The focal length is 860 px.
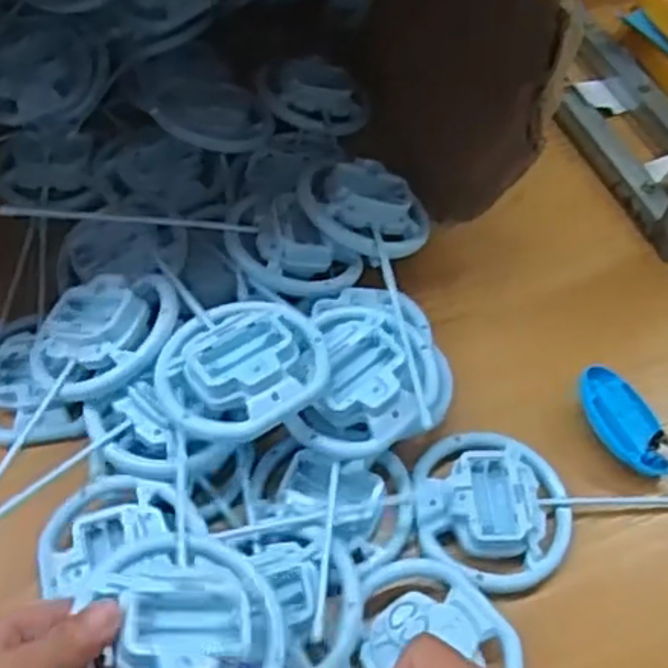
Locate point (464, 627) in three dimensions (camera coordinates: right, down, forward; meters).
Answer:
(0.074, 0.165, 0.500)

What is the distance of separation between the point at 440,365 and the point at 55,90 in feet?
1.272

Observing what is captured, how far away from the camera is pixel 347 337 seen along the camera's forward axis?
0.545 m

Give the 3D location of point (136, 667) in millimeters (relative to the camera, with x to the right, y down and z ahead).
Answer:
(-92, 154, 413)

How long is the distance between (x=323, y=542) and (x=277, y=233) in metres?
0.212

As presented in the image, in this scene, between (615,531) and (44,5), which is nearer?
(615,531)

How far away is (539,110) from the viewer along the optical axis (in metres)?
0.582

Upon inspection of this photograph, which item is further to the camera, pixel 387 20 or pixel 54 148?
pixel 387 20

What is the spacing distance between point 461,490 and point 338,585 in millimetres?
101

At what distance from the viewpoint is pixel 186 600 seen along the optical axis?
0.431 meters

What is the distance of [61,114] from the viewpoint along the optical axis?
2.262 feet

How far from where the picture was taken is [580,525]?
0.560 meters

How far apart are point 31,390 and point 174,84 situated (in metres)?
0.283

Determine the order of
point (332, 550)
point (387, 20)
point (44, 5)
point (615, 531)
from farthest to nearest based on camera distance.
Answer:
point (387, 20), point (44, 5), point (615, 531), point (332, 550)

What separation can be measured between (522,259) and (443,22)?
0.672ft

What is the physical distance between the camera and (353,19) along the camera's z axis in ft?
2.658

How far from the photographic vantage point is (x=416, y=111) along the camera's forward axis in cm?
73.5

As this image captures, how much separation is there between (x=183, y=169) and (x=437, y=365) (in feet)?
0.910

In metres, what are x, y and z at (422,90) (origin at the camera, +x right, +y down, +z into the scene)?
(0.076, -0.209, 0.728)

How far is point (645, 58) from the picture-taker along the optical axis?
2.564 feet

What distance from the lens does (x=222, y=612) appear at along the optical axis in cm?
43.4

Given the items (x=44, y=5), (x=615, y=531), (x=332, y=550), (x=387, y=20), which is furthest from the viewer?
(x=387, y=20)

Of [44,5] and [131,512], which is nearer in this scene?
[131,512]
